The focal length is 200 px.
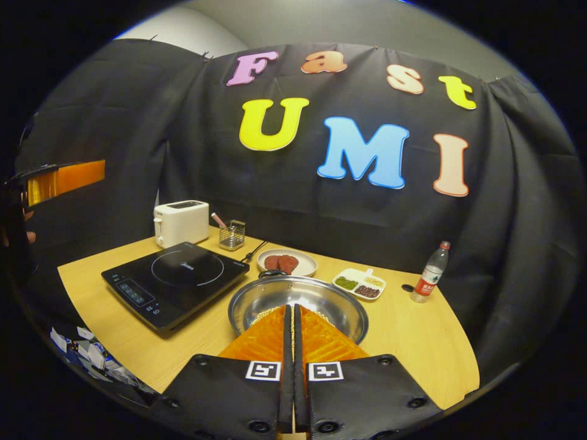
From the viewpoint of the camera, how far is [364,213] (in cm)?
75.8

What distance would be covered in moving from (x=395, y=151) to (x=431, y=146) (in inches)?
7.01

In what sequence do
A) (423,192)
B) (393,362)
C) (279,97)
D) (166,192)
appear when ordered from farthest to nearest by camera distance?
(166,192), (279,97), (423,192), (393,362)

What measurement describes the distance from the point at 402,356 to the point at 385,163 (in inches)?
28.97

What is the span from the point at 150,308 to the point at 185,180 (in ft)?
2.755

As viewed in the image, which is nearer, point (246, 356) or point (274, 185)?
point (246, 356)

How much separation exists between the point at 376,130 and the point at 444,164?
33.4cm

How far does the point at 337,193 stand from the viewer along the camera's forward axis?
77.9 cm

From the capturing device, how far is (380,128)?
0.681 metres

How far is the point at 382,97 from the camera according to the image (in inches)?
25.74

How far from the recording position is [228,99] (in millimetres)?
818

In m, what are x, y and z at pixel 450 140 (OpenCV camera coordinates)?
(0.676, -0.397, 0.582)

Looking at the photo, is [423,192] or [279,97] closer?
[423,192]

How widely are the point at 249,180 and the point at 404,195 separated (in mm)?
678

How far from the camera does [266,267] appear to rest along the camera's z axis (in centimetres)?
61.1

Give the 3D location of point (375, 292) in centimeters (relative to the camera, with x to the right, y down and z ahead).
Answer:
(25.0, 24.9, 52.7)

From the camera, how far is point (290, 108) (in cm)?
76.6

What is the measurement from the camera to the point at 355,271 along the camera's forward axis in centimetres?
65.0

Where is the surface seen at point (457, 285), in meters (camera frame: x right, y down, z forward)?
(0.769, 0.340, 0.631)

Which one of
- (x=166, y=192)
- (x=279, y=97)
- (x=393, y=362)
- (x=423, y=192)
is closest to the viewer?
(x=393, y=362)

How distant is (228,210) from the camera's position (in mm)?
937

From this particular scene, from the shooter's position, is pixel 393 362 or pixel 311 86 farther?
pixel 311 86

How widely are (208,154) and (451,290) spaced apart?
4.680ft
